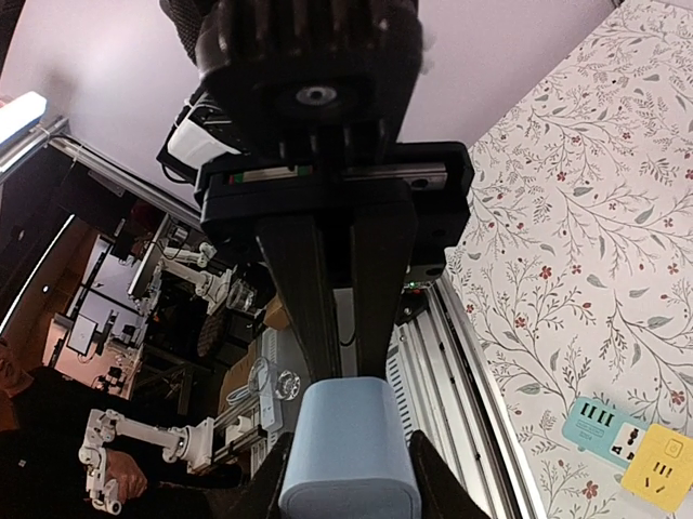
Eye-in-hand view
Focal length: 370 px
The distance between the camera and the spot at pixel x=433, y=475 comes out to 2.7 in.
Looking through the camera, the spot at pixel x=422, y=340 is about 22.7 in away.
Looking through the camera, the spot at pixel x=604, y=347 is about 13.6 in away.
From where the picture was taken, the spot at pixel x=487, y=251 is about 22.0 in away.
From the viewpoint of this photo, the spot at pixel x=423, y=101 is 26.7 in away.
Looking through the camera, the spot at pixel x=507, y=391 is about 16.6 in away.
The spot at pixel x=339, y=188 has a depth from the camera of 4.6 in.
